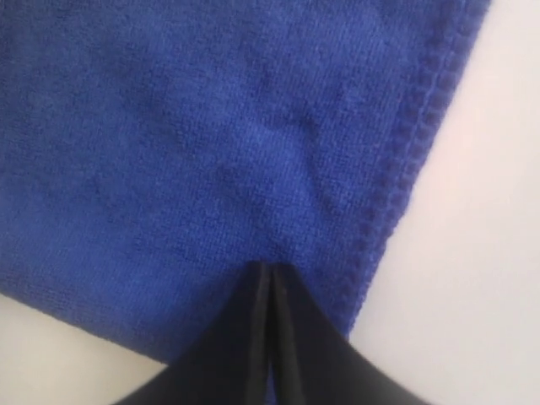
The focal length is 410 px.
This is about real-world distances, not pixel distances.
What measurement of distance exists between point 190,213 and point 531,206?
3.80 inches

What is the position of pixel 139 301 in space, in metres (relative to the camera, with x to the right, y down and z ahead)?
(-0.038, 0.034, 0.123)

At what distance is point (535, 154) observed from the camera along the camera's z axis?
0.115 meters

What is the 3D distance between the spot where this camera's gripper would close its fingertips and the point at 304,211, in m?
0.027

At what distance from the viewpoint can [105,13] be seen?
119 mm

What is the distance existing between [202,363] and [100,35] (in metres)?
0.096

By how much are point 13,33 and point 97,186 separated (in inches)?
1.95

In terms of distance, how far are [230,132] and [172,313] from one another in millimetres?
56

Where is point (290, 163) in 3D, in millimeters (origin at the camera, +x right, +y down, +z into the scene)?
(6, -6, 118)

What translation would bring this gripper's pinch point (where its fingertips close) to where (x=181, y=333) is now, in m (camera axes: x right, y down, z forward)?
(-0.025, 0.012, 0.003)

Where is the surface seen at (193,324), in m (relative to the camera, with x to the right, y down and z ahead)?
(-0.022, 0.041, 0.123)

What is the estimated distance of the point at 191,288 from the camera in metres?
0.123

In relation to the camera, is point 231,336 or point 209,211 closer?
point 231,336

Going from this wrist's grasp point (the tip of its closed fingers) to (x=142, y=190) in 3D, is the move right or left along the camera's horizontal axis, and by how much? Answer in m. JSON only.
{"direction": "left", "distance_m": 0.037}

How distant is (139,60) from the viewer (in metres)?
0.119

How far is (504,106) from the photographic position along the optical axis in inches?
4.53

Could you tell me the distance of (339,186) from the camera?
117mm

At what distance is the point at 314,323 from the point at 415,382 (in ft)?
0.212

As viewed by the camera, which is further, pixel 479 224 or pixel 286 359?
pixel 479 224

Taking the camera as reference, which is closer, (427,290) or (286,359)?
(286,359)

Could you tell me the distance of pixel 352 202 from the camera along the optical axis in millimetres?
117

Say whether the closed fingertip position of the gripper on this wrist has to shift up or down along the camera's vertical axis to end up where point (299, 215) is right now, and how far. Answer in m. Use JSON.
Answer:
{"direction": "up", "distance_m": 0.023}

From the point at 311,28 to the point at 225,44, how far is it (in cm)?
2.5

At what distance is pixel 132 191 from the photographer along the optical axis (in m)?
0.124

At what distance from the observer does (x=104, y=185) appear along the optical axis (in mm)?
125
